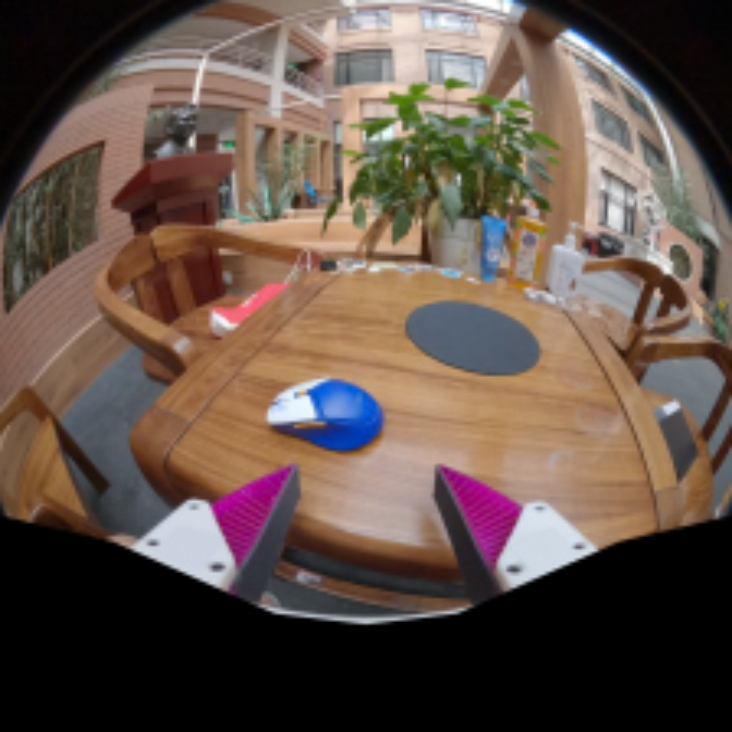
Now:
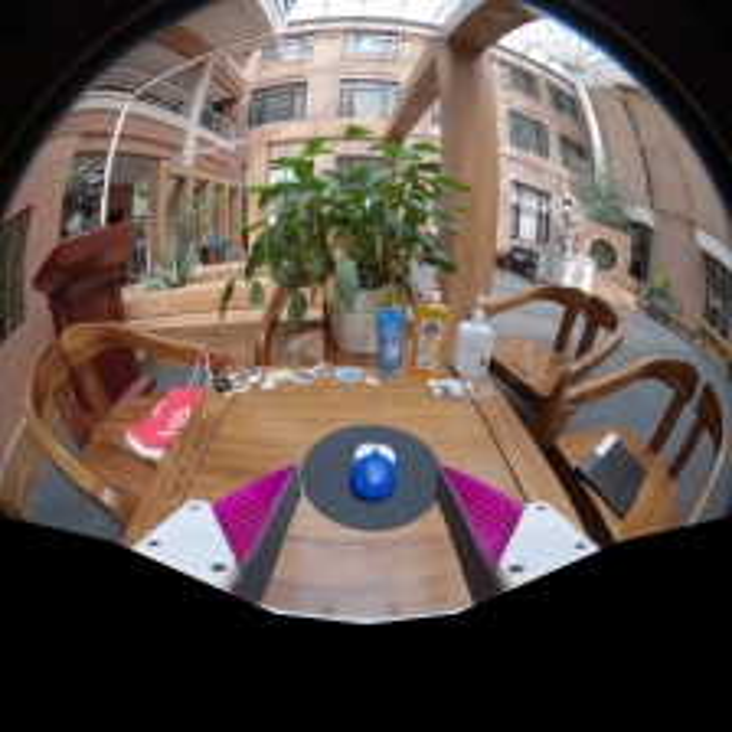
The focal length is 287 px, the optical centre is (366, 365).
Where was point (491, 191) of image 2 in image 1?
[580, 161]
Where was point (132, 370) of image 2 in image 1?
[218, 287]
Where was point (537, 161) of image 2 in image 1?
[622, 154]
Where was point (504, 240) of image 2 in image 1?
[593, 224]
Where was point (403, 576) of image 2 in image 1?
[505, 419]
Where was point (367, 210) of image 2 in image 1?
[469, 149]
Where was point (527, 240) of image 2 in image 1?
[615, 229]
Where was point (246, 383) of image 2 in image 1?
[351, 268]
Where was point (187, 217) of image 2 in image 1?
[278, 164]
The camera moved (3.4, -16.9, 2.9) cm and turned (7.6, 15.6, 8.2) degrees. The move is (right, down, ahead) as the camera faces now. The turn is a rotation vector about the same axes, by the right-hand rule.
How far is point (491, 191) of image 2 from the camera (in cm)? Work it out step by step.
Same point in image 1: (580, 161)
Lens distortion: too large to triangulate
Estimated depth ≈ 135.6 cm
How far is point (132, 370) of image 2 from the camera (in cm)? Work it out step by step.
Same point in image 1: (218, 287)
Lens distortion: too large to triangulate
Estimated depth ≈ 134.0 cm
